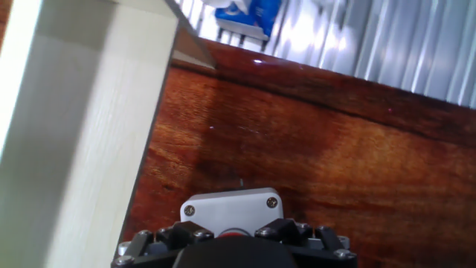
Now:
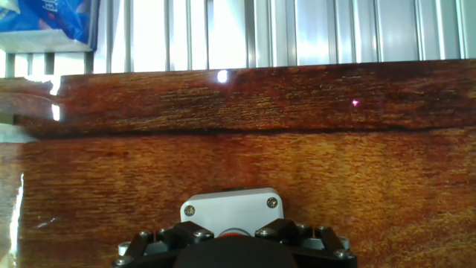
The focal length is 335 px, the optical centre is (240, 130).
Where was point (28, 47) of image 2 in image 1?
[234, 29]
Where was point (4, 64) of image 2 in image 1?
[216, 33]
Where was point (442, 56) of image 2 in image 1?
[459, 103]
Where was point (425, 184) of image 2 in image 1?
[425, 168]
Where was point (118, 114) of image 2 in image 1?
[272, 80]
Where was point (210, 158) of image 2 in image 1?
[315, 119]
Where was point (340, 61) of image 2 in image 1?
[402, 88]
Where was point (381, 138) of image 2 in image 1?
[410, 136]
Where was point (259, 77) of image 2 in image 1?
[355, 83]
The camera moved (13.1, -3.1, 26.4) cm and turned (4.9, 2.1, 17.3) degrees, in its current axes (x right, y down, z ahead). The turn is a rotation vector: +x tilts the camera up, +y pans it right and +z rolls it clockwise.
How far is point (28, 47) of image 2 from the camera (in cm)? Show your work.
Same point in image 1: (234, 29)
Lens distortion: small
With the camera's turn undone = (234, 29) rotated by (-4.9, -2.1, -17.3) degrees = (197, 67)
Disparity in x = 197 − 28 = 169 px
Pixels from centre = 197 − 240 = -43 px
Depth = (focal length × move right − pixels from centre × move ahead) ÷ disparity = (335 × 13.1 − (-43) × 26.4) ÷ 169 = (4388.5 − (-1135.2)) ÷ 169 = 5523.7 ÷ 169 = 32.7 cm
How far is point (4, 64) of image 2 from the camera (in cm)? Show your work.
Same point in image 1: (216, 33)
Lens distortion: small
With the camera's turn undone = (216, 33) rotated by (-4.9, -2.1, -17.3) degrees = (181, 76)
Disparity in x = 181 − 4 = 177 px
Pixels from centre = 181 − 240 = -59 px
Depth = (focal length × move right − pixels from centre × move ahead) ÷ disparity = (335 × 13.1 − (-59) × 26.4) ÷ 177 = (4388.5 − (-1557.6)) ÷ 177 = 5946.1 ÷ 177 = 33.6 cm
